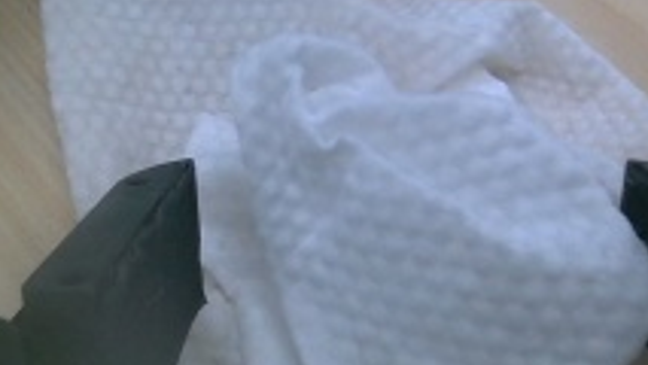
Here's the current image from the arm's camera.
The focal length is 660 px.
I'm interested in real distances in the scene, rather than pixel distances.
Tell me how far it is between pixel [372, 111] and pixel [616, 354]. About 4.2 centimeters apart.
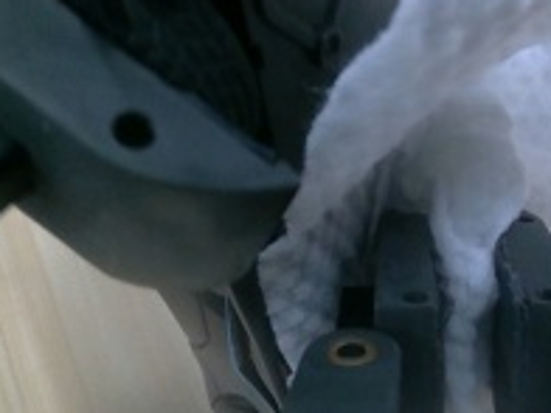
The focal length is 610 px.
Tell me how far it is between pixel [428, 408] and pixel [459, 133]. About 4.3 centimeters apart.
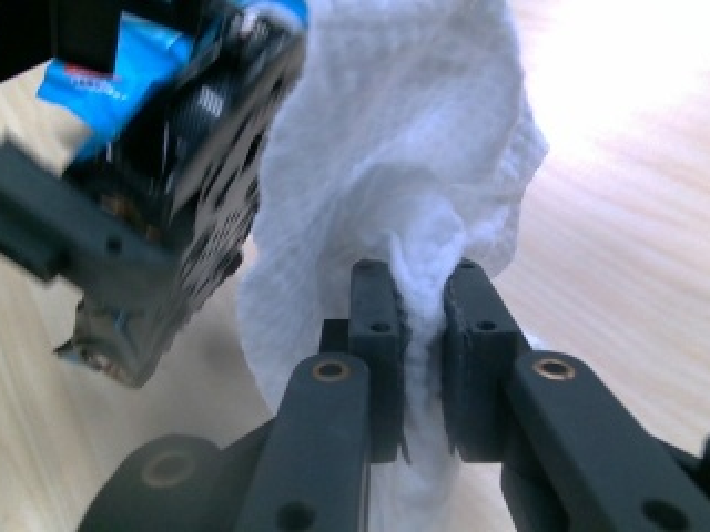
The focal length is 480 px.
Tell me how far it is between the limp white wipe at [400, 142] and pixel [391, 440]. About 5.6 centimeters apart.
